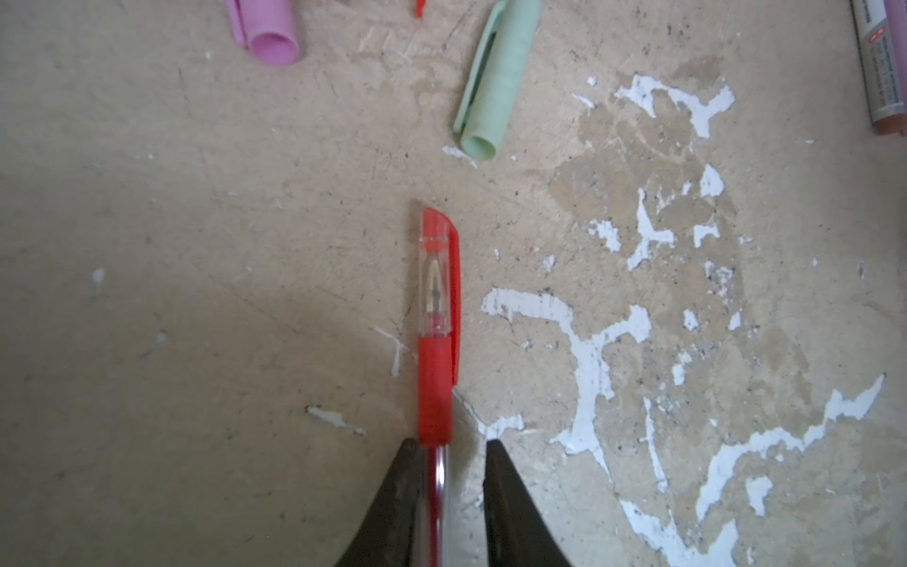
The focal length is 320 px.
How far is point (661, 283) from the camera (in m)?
0.130
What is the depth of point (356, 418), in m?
0.094
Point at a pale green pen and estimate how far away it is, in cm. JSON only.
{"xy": [505, 44], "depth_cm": 10.6}
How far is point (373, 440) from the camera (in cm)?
9.5
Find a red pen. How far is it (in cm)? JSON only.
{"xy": [439, 243], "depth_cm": 10.1}
